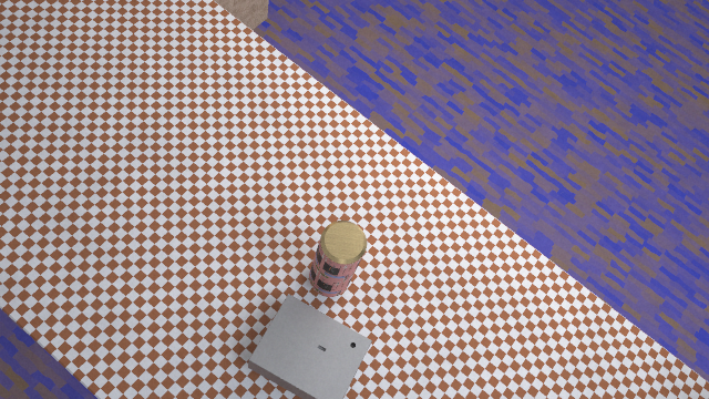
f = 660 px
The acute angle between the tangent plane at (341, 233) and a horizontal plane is 0°.
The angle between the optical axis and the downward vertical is 27°.
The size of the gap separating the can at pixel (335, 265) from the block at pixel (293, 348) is 31 mm.
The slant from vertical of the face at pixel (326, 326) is 90°.
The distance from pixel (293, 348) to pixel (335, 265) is 115 mm.
